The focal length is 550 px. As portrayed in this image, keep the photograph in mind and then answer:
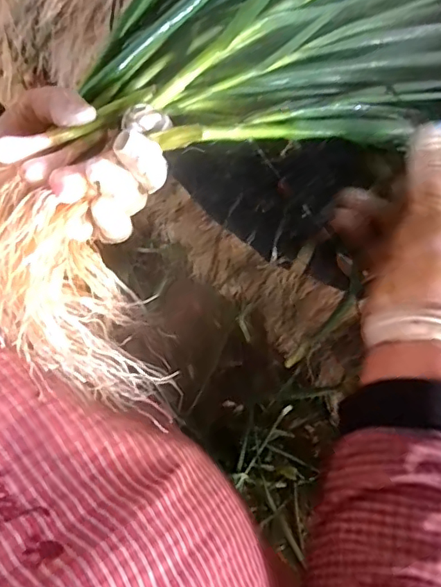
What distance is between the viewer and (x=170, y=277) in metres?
0.92

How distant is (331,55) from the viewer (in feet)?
1.23

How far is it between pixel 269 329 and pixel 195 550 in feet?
2.09

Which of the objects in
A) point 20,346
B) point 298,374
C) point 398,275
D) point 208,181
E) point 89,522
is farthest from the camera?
point 298,374

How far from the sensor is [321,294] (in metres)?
0.67

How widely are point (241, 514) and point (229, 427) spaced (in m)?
0.60

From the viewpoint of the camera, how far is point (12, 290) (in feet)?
0.85

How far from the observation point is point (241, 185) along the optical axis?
1.746 ft

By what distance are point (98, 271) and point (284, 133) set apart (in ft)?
0.47

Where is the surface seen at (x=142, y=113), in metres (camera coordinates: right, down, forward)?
(-0.043, -0.100, 0.289)

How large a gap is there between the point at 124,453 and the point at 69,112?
0.18m

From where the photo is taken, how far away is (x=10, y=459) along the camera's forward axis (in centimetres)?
23.4

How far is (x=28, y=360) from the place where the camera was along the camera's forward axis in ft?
0.83

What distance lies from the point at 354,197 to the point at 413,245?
2.72 inches

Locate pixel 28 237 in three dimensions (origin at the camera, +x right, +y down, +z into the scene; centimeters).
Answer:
(-9.5, -2.8, 26.1)

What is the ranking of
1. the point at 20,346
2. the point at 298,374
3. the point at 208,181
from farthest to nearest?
the point at 298,374
the point at 208,181
the point at 20,346

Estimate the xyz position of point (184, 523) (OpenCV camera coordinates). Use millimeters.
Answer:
(-16, 98, 246)

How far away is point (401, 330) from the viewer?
1.035 ft

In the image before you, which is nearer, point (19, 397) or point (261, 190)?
point (19, 397)

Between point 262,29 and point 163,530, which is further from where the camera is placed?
point 262,29

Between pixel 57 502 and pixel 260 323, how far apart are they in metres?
0.68

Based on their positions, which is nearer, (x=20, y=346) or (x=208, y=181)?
(x=20, y=346)

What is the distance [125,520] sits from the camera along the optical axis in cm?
23.2
